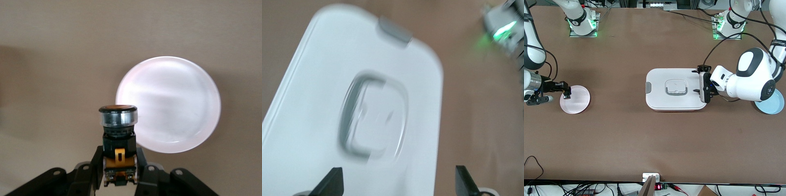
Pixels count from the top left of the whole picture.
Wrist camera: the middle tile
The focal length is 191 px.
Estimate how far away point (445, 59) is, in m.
0.62
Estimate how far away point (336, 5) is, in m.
0.45
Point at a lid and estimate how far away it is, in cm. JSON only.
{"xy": [313, 77], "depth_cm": 23.9}
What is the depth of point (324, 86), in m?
0.24
